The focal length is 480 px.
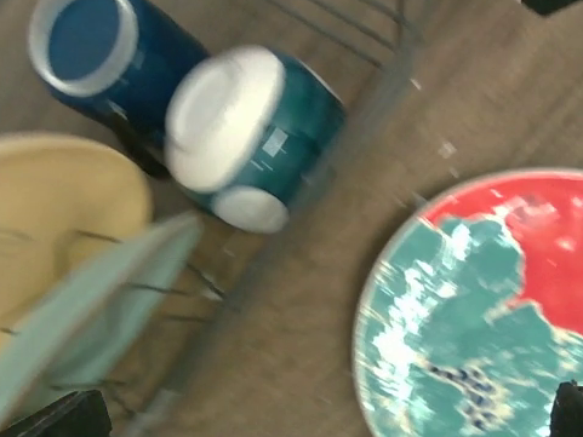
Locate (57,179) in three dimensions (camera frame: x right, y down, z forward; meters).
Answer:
(-0.132, -0.022, 0.280)

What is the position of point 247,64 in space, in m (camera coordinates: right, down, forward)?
(-0.024, -0.085, 0.271)

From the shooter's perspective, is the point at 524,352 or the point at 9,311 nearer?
the point at 524,352

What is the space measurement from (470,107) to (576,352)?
0.169 m

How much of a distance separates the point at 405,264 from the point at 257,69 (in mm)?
144

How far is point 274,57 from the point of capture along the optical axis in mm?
271

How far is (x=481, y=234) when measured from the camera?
0.284m

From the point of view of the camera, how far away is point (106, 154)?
0.287 meters

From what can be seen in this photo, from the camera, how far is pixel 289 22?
1.230 ft

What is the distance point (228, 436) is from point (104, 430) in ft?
0.872

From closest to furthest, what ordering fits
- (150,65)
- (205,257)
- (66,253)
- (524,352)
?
1. (524,352)
2. (150,65)
3. (66,253)
4. (205,257)

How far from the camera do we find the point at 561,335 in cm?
26.4

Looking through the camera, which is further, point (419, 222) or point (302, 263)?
point (302, 263)

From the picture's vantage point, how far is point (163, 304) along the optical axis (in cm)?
37.1

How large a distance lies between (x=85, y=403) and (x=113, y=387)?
0.316 metres

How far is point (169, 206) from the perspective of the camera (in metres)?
0.384

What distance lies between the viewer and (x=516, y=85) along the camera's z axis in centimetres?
30.8

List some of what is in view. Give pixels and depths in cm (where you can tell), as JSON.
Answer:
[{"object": "white-and-teal bowl", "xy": [251, 132], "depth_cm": 25.4}, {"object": "pale green dish", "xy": [74, 308]}, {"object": "yellow plate", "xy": [18, 235], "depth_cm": 28.6}]
